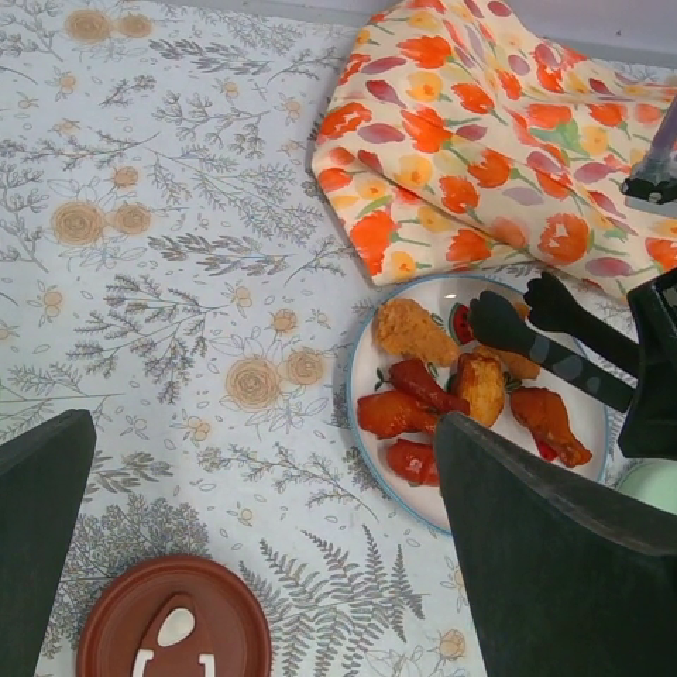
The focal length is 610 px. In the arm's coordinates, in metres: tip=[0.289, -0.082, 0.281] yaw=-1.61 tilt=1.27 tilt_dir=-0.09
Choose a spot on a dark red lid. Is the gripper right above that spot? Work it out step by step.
Dark red lid: at (174, 642)
Spot straight below the gripper: (199, 532)
Offset right in the image ≈ -0.014 m
Offset up in the image ≈ -0.064 m
Image right, in the arm's axes = (cos(yaw), sin(yaw)) = (cos(-1.61), sin(-1.61)) = (-0.039, -0.999)
Image up, in the arm's axes = (-sin(yaw), cos(yaw)) = (0.999, -0.039)
Move = offset right × image right + offset up × image up = -0.014 × (-0.039, -0.999) + (-0.064) × (0.999, -0.039) = (-0.063, 0.016) m
Target = tip + move = (0.289, -0.082) + (-0.063, 0.016) = (0.226, -0.066) m
Distance to move = √((-0.063)² + 0.016²) = 0.065 m
Lined up (within 0.02 m)? 0.065 ≥ 0.02, so no
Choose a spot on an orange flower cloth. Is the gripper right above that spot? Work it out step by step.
Orange flower cloth: at (505, 127)
Spot straight below the gripper: (199, 532)
Offset right in the image ≈ 0.227 m
Offset up in the image ≈ 0.311 m
Image right, in the arm's axes = (cos(yaw), sin(yaw)) = (cos(-1.61), sin(-1.61)) = (-0.039, -0.999)
Image up, in the arm's axes = (-sin(yaw), cos(yaw)) = (0.999, -0.039)
Move = offset right × image right + offset up × image up = 0.227 × (-0.039, -0.999) + 0.311 × (0.999, -0.039) = (0.302, -0.239) m
Target = tip + move = (0.289, -0.082) + (0.302, -0.239) = (0.591, -0.321) m
Distance to move = √(0.302² + (-0.239)²) = 0.385 m
Lined up (within 0.02 m)? 0.385 ≥ 0.02, so no
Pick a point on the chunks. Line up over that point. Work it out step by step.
Chunks: at (463, 388)
Spot straight below the gripper: (199, 532)
Offset right in the image ≈ 0.183 m
Offset up in the image ≈ 0.100 m
Image right, in the arm's axes = (cos(yaw), sin(yaw)) = (cos(-1.61), sin(-1.61)) = (-0.039, -0.999)
Image up, in the arm's axes = (-sin(yaw), cos(yaw)) = (0.999, -0.039)
Move = offset right × image right + offset up × image up = 0.183 × (-0.039, -0.999) + 0.100 × (0.999, -0.039) = (0.093, -0.187) m
Target = tip + move = (0.289, -0.082) + (0.093, -0.187) = (0.382, -0.269) m
Distance to move = √(0.093² + (-0.187)²) = 0.209 m
Lined up before moving (within 0.02 m)? 0.209 ≥ 0.02, so no
